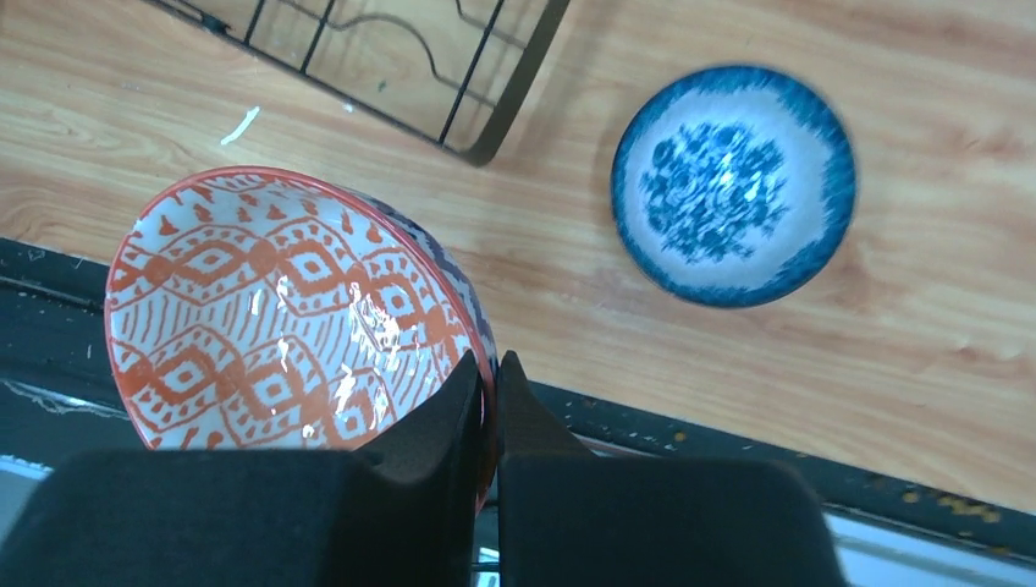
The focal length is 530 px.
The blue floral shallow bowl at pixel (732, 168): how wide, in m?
About 0.118 m across.
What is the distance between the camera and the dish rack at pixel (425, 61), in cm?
31.8 cm or so.
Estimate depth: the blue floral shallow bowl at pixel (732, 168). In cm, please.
Roughly 30.0 cm from the viewpoint.
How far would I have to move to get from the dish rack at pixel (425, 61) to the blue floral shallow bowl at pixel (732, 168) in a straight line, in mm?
That's roughly 192 mm.
